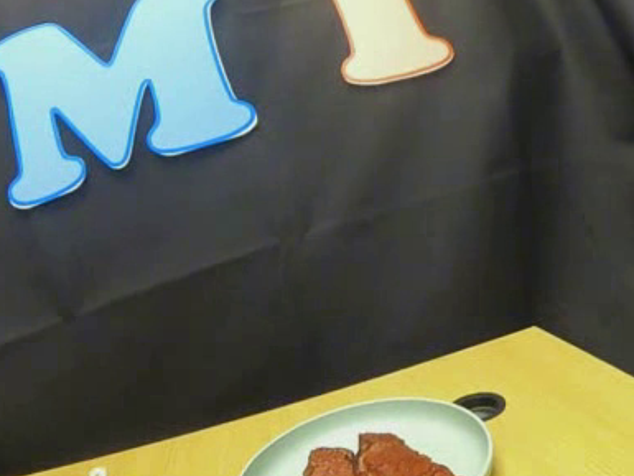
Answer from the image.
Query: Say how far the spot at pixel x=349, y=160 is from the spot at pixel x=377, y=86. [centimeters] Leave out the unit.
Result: 12.2
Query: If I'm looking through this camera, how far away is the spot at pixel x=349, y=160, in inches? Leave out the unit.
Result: 26.3
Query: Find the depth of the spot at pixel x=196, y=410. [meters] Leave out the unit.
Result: 0.636
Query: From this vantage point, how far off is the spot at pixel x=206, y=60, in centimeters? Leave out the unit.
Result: 66.0
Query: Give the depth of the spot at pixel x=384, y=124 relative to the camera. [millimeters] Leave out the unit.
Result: 671
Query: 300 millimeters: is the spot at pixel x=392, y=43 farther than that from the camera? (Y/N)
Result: Y
